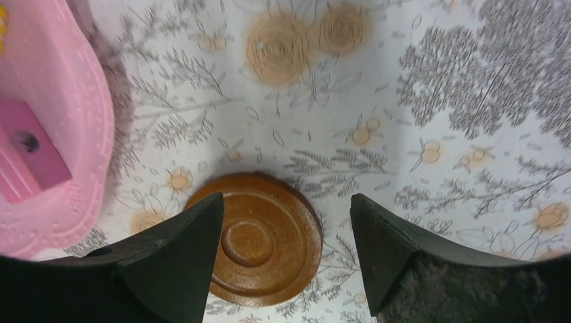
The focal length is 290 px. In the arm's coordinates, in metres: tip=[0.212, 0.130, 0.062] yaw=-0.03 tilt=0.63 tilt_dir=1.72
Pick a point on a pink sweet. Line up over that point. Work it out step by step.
Pink sweet: pixel (27, 151)
Spot straight below the gripper: (298, 169)
Offset right in the picture ≈ -0.187 m
Offset up in the picture ≈ 0.015 m
Picture right, in the arm's axes = (cos(yaw), sin(yaw)) = (cos(-0.03), sin(-0.03)) = (1.000, -0.030)
Picture up, in the arm's axes = (-sin(yaw), cos(yaw)) = (0.030, 1.000)
Move = offset right * picture right + offset up * picture up = -0.187 * (1.000, -0.030) + 0.015 * (0.030, 1.000) = (-0.187, 0.021) m
New position = tip + move = (0.212, 0.130) + (-0.187, 0.021) = (0.025, 0.151) m
Distance to move = sqrt((-0.187)^2 + 0.021^2) = 0.188 m
Already lined up (within 0.02 m)? 0.188 >= 0.02, so no
